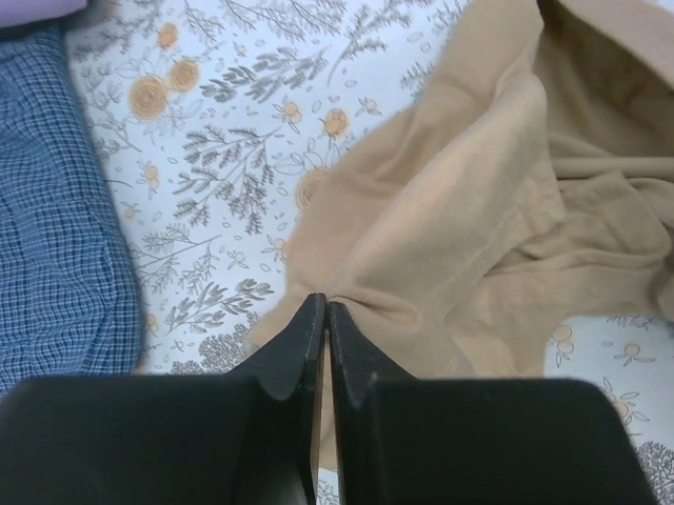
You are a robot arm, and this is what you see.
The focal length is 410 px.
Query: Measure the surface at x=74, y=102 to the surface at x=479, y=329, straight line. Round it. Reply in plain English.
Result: The segment joining the surface at x=74, y=102 and the surface at x=479, y=329 has a length of 0.38 metres.
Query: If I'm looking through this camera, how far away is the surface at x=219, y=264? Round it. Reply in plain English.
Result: Relative to the camera, the surface at x=219, y=264 sits at a depth of 0.35 metres.
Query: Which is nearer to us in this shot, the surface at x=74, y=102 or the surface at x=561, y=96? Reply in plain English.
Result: Of the two, the surface at x=74, y=102 and the surface at x=561, y=96, the one nearest the camera is the surface at x=561, y=96.
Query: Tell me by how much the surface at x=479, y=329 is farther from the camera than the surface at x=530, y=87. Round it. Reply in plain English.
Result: Along the optical axis, the surface at x=479, y=329 is offset behind the surface at x=530, y=87 by 0.05 metres.
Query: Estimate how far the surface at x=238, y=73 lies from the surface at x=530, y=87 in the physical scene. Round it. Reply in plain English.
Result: Between the surface at x=530, y=87 and the surface at x=238, y=73, the distance is 0.22 metres.
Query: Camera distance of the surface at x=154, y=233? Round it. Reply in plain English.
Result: The surface at x=154, y=233 sits 0.36 metres from the camera.
